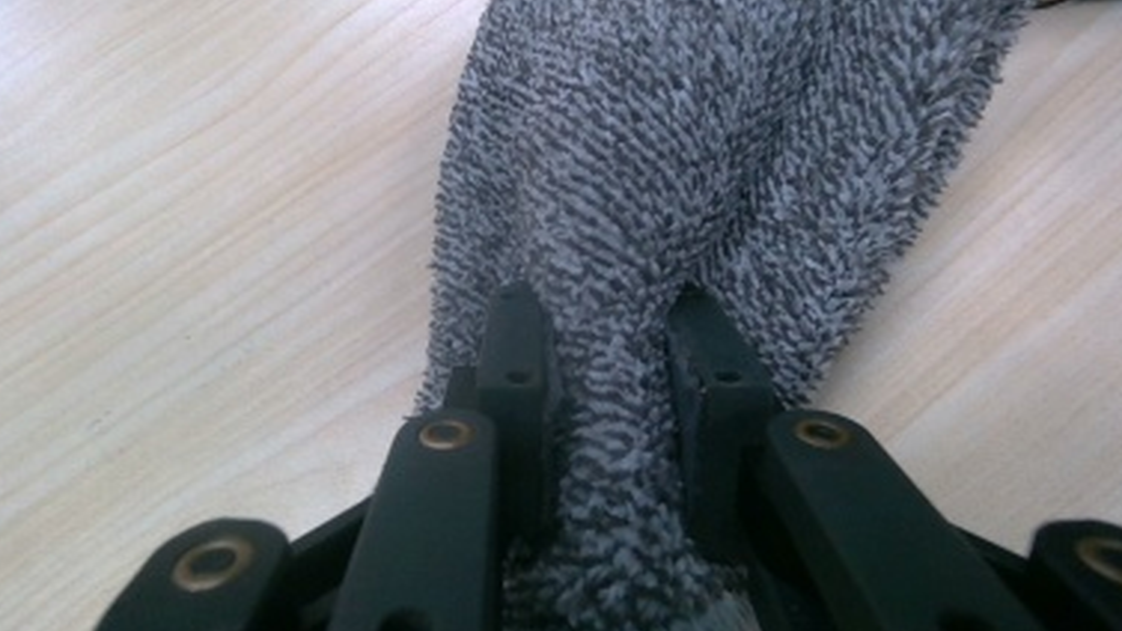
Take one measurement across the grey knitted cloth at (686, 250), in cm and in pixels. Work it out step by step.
Real span ≈ 8.2 cm
Edges: (450, 147), (854, 323)
Span in the image = √((854 − 450)² + (323 − 147)²) = 441 px
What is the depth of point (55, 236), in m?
0.177
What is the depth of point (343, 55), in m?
0.186
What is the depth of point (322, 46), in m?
0.188
